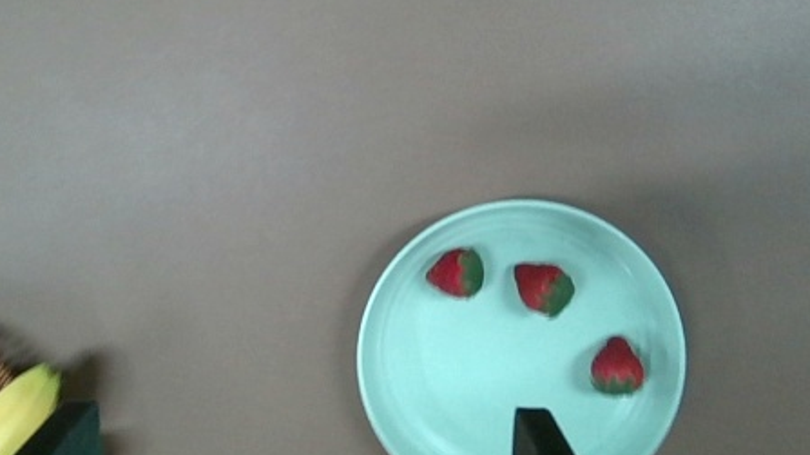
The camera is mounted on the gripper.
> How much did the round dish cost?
Can't tell from the photo
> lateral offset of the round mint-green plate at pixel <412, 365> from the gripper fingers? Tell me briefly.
Should be 49 millimetres to the right.
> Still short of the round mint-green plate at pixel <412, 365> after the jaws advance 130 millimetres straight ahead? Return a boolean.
true
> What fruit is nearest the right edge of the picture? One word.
Strawberry
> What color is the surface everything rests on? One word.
Gray
